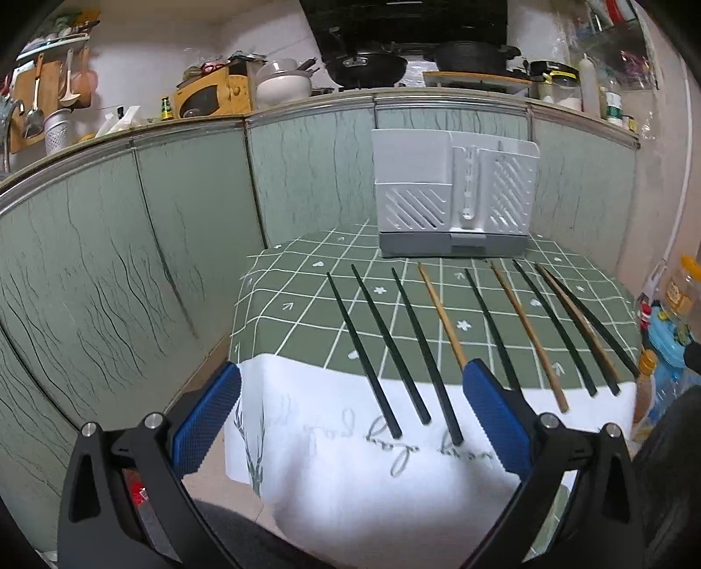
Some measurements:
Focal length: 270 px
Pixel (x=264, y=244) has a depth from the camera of 100.2 cm.
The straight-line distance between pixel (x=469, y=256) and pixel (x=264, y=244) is 82.3 cm.
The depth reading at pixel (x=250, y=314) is 30.9 cm.
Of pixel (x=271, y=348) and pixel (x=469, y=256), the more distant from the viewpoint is pixel (x=469, y=256).
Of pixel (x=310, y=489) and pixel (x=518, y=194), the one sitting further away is pixel (x=518, y=194).
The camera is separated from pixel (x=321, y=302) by 30.9 cm.
